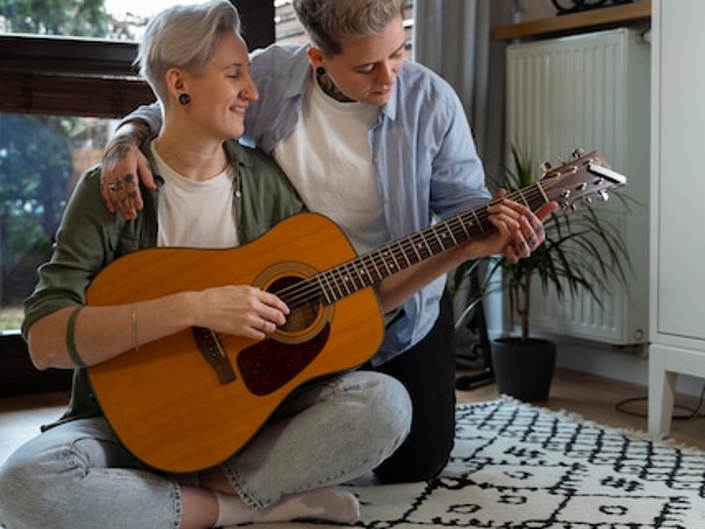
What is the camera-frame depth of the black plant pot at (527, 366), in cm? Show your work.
Edges: (523, 336), (523, 402)
Actual span across the line of sight ≈ 18.1 cm
Span in the image = 402 − 336 = 66 px
Focal length ≈ 1110 px
Depth = focal length × actual span / span in the image = 1110 × 18.1 / 66 = 304.4 cm
